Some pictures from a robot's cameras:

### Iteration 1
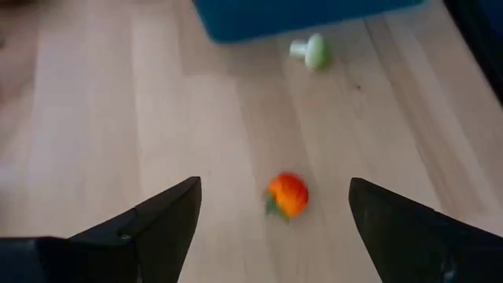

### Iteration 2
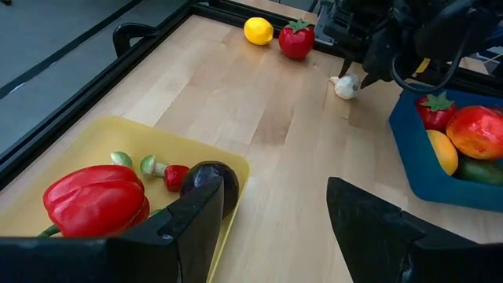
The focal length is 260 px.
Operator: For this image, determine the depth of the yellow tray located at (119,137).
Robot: about 13.6 in
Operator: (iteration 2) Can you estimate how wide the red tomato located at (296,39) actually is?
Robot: about 2.7 in
